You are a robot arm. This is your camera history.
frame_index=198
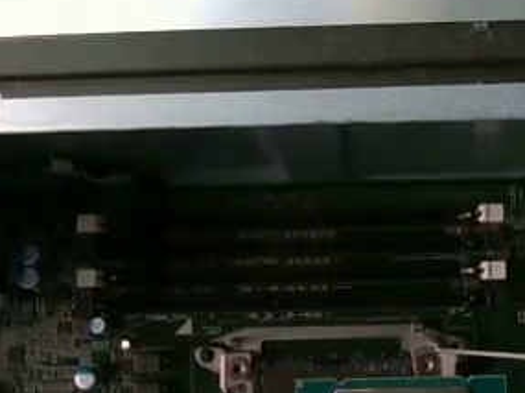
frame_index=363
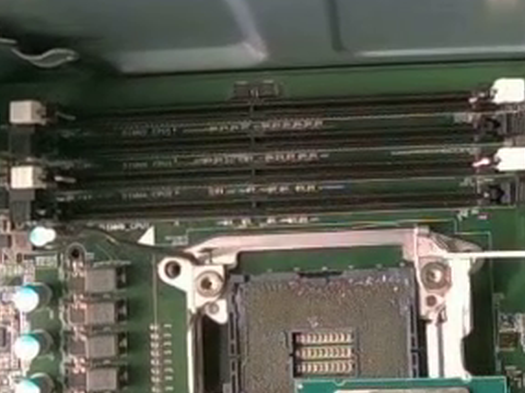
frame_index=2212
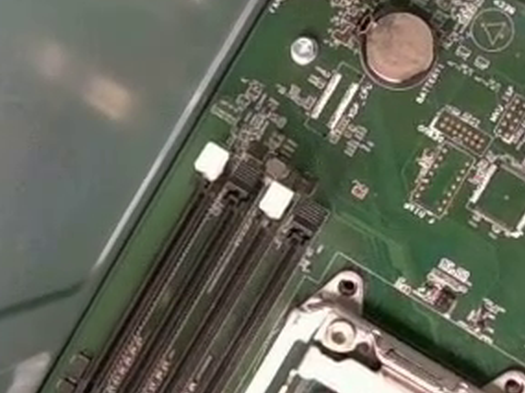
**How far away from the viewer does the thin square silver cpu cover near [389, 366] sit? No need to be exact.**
Somewhere near 20 centimetres.

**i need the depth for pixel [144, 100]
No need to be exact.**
Estimated at 18 centimetres.

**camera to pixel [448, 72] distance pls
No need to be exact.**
21 centimetres or so.

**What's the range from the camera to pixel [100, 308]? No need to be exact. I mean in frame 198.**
Depth: 28 centimetres.

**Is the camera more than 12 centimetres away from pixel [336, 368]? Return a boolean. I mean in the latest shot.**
true

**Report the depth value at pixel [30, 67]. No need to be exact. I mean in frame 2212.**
Pixel [30, 67] sits about 12 centimetres away.

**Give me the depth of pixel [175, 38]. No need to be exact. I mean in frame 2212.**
The depth is 18 centimetres.

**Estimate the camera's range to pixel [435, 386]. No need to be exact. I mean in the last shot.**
About 20 centimetres.

